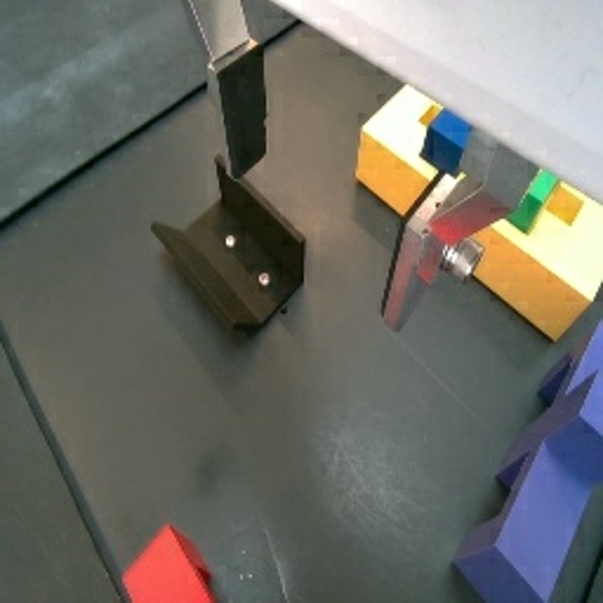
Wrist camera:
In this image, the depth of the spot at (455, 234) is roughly 0.102 metres.
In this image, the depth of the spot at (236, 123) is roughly 0.152 metres.
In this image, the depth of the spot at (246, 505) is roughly 0.275 metres.
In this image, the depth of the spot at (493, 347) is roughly 0.328 metres.
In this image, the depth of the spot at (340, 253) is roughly 0.374 metres.
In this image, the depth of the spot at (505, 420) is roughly 0.300 metres.
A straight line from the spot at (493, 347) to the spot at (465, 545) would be 0.137 metres long.
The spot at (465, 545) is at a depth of 0.250 metres.
